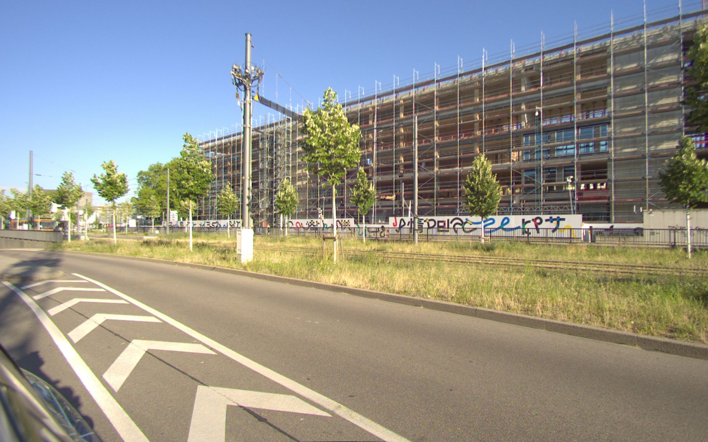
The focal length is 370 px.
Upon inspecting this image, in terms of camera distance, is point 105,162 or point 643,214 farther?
point 643,214

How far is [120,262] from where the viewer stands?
632 inches

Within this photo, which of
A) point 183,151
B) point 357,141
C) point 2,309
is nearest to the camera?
point 2,309

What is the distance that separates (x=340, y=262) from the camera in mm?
12781

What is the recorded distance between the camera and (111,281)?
10.0 metres

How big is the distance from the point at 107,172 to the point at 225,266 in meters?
17.8

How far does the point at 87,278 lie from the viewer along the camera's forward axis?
35.1 ft

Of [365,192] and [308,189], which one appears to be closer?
[365,192]

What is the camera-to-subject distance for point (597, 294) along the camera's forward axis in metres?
7.27

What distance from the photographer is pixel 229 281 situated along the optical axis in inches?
380

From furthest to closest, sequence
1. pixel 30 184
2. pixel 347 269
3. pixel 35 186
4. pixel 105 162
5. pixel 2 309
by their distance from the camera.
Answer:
1. pixel 30 184
2. pixel 35 186
3. pixel 105 162
4. pixel 347 269
5. pixel 2 309

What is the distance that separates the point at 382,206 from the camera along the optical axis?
2118 inches

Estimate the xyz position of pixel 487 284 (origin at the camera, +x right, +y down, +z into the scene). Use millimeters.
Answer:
(3187, 1438, 8446)

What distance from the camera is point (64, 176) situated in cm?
3125

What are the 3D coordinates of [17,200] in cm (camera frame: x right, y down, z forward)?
(-3978, -225, 4415)

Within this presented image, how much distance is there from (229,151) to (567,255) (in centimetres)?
7338

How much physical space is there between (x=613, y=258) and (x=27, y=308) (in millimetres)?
20635

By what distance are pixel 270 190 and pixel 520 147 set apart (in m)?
43.9

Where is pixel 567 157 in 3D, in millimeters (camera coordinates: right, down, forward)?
(23378, -6439, 39271)

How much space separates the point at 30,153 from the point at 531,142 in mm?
56108

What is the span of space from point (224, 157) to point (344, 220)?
36737 millimetres

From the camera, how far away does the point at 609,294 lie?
700 cm
